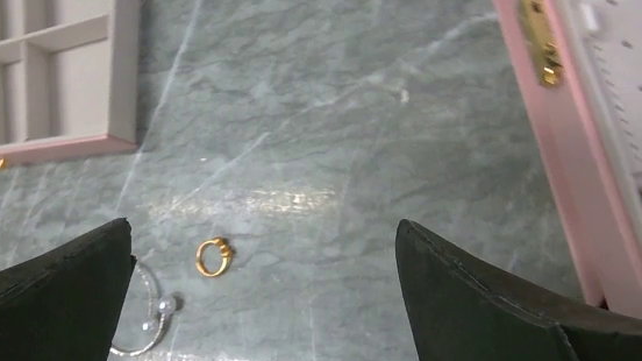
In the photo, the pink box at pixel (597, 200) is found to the right of the gripper.
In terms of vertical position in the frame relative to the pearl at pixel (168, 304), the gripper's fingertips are further up.
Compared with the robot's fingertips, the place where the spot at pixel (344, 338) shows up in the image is lower.
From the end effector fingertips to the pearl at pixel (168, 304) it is 158 mm.
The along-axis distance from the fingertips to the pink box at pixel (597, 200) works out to 13 mm.
